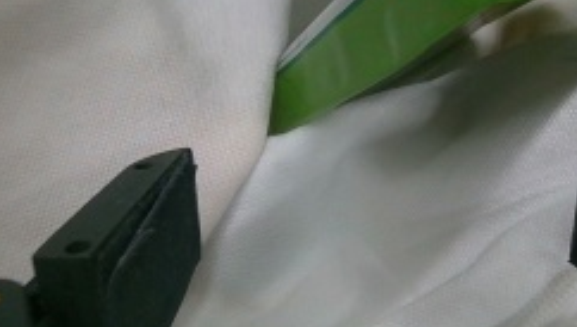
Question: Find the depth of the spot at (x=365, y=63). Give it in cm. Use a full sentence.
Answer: From the viewpoint of this photo, the spot at (x=365, y=63) is 11.8 cm away.

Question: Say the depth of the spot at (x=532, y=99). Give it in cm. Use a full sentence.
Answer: In camera coordinates, the spot at (x=532, y=99) has a depth of 12.7 cm.

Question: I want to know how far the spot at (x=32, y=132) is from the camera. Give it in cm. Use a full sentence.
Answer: The range from the camera to the spot at (x=32, y=132) is 11.5 cm.

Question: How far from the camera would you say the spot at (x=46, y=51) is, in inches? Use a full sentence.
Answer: The camera is separated from the spot at (x=46, y=51) by 4.7 in.

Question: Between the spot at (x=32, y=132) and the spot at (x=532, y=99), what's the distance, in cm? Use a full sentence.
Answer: The vector from the spot at (x=32, y=132) to the spot at (x=532, y=99) has a length of 11.8 cm.

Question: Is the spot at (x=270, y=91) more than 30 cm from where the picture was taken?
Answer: No

